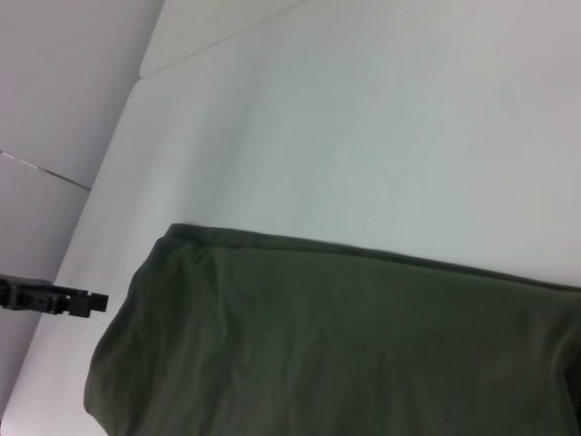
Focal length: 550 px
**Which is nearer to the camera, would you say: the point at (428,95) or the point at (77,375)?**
the point at (428,95)

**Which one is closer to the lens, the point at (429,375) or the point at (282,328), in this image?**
the point at (429,375)

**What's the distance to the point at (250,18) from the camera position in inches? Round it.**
approx. 27 inches

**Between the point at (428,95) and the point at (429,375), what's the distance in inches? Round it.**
approx. 8 inches

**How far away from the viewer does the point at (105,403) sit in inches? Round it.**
approx. 22 inches

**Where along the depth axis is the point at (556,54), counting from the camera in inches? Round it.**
approx. 13 inches

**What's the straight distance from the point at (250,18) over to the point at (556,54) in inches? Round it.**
approx. 18 inches

